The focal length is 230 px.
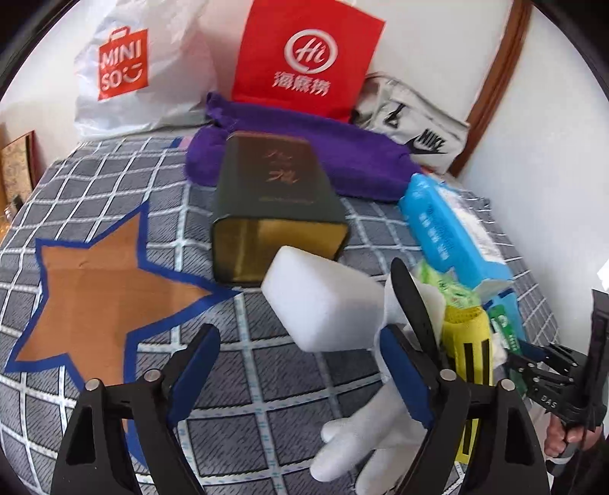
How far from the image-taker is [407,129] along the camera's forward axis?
1.301 feet

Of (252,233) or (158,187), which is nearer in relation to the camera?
(252,233)

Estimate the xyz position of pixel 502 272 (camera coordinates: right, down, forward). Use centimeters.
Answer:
(20.8, 0.8, 17.6)

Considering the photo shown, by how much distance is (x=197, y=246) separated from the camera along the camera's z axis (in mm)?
161

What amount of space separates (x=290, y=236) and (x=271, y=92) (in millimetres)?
336

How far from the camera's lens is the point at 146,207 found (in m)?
0.171

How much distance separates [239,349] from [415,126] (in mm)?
516

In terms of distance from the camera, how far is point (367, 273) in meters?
0.194

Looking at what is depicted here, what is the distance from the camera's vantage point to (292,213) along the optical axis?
0.393ft

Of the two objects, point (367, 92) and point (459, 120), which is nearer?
point (367, 92)

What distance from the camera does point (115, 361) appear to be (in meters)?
0.095

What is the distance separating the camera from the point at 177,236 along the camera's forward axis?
0.161 meters

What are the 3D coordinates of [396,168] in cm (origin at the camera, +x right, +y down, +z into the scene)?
(16.9, -17.1, 36.7)

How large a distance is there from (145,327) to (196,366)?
70 mm

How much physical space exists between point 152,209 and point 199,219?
0.049 meters

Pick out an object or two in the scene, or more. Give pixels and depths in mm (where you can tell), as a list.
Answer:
- open dark tin (274, 198): 124 mm
- orange star (102, 297): 113 mm
- white sponge block (324, 297)
- white glove (362, 437)

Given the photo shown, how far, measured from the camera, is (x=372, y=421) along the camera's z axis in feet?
0.255

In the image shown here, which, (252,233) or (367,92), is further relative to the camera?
(367,92)
